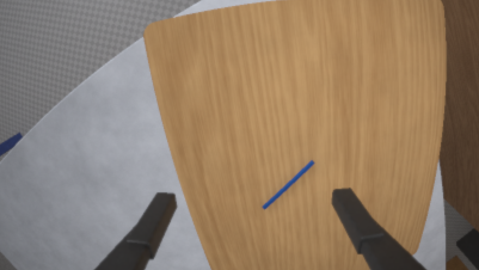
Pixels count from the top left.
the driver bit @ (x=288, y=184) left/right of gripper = right
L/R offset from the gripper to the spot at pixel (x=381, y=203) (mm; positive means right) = +176
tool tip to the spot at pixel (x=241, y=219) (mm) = 215
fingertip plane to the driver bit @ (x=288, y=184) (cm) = 16.6
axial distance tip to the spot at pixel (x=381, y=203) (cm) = 18.2
